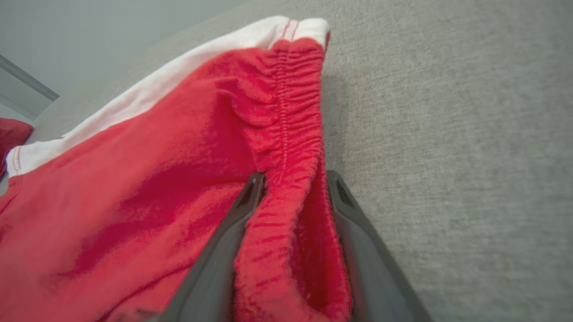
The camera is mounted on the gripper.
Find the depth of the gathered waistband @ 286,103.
3.8 inches.
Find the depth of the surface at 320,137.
3.7 inches.
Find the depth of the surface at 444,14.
4.6 inches.
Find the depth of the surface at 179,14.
22.8 inches.
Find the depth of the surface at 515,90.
3.3 inches.
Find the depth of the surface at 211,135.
4.0 inches.
